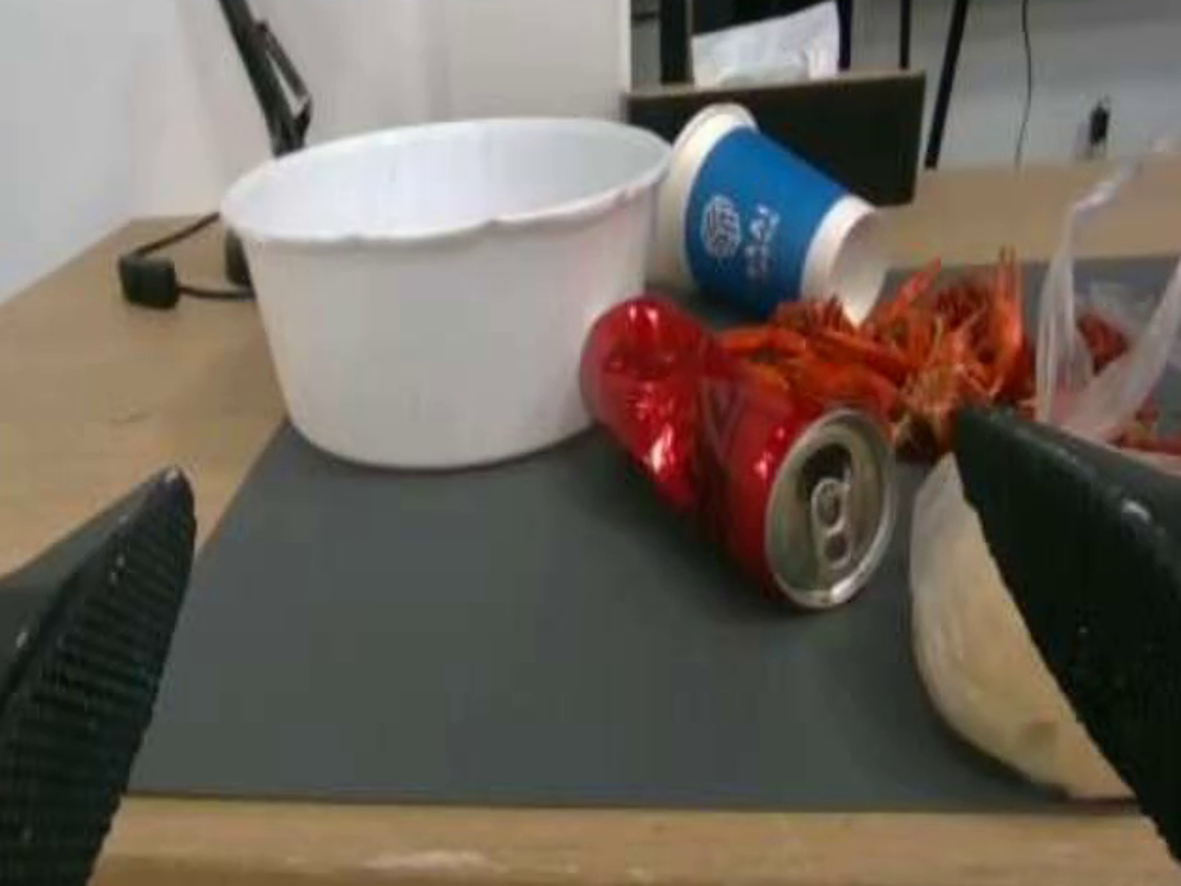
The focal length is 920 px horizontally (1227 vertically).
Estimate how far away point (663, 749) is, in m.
0.263
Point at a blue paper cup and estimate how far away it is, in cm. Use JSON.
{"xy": [755, 229], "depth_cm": 50.8}
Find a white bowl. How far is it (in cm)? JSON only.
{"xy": [436, 261], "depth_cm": 37.1}
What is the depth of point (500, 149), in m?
0.568
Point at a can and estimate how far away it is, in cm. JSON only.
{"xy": [782, 477], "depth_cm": 29.5}
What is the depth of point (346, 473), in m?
0.427
